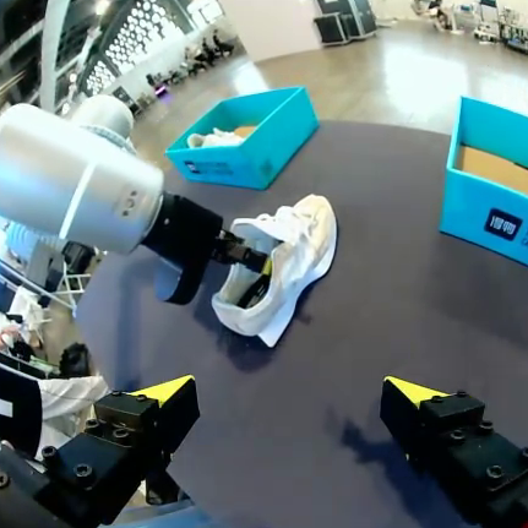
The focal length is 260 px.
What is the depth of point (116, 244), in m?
0.194
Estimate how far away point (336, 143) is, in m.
0.594
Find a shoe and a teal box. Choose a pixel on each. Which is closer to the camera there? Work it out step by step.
Shoe: at (299, 237), depth ≈ 38.5 cm
Teal box: at (486, 213), depth ≈ 29.0 cm
Comparison: 29.0 < 38.5
Answer: teal box
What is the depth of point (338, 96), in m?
2.235
